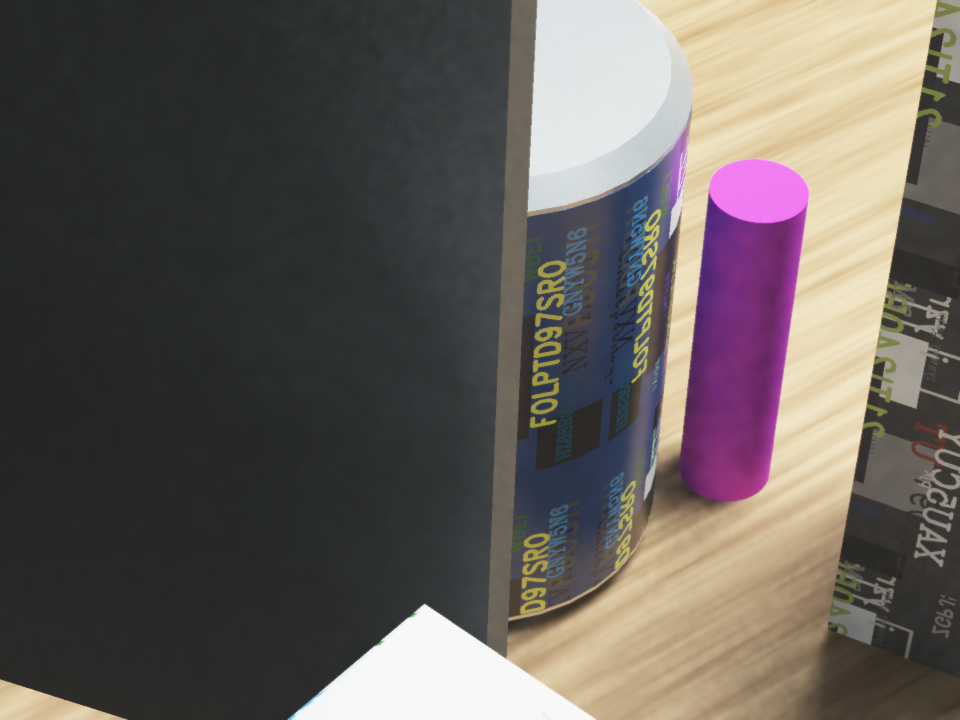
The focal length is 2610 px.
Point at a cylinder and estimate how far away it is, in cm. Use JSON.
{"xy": [742, 327], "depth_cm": 49.6}
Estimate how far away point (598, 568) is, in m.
0.50
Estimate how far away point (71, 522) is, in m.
0.33
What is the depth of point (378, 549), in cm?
30.9
